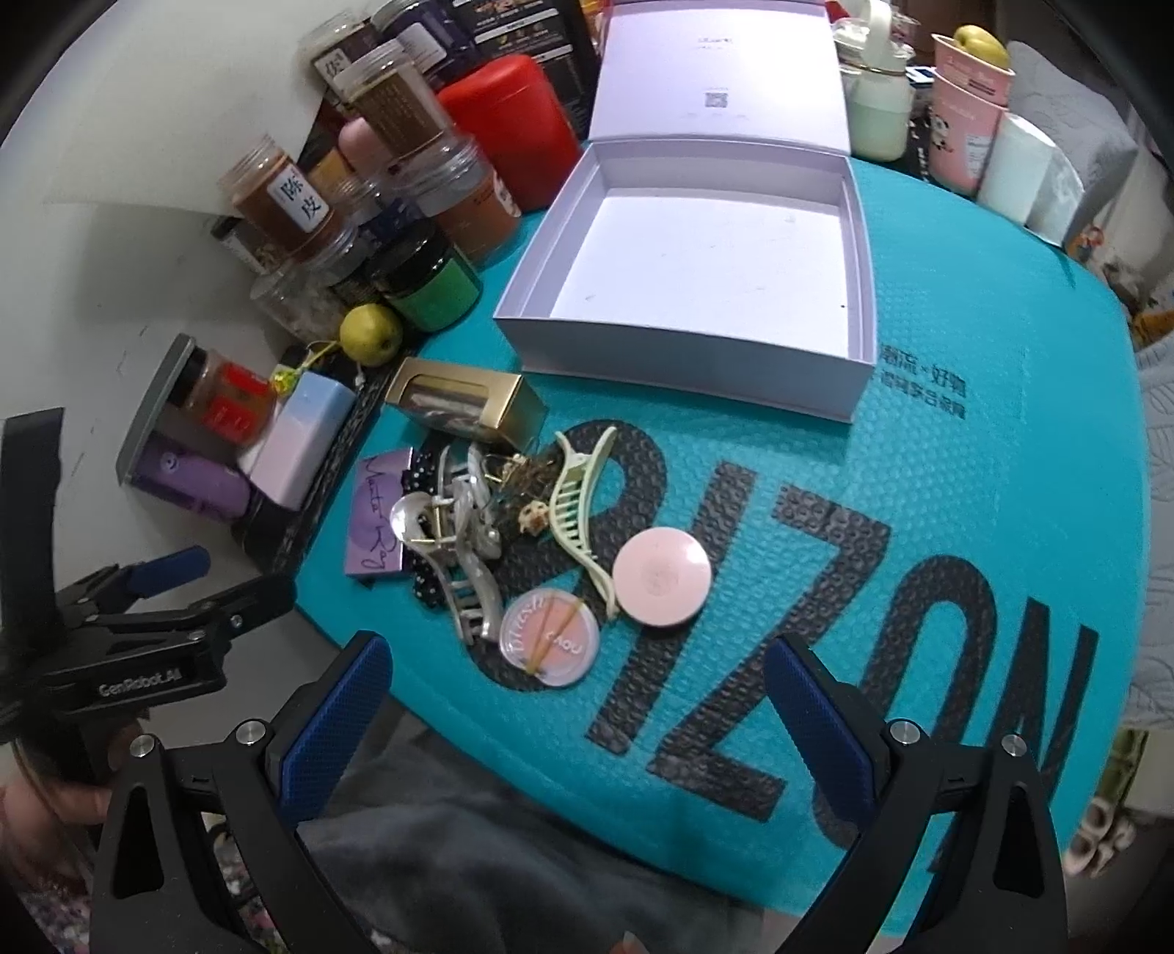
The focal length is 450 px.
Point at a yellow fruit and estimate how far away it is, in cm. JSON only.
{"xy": [371, 335], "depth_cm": 33.1}
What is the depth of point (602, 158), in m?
0.320
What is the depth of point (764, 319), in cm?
26.8
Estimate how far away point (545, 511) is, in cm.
25.5
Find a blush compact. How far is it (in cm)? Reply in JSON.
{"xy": [549, 639], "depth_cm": 23.4}
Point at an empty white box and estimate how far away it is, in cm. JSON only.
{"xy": [705, 250], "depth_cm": 29.9}
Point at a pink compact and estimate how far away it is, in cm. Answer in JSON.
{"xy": [661, 577], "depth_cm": 21.9}
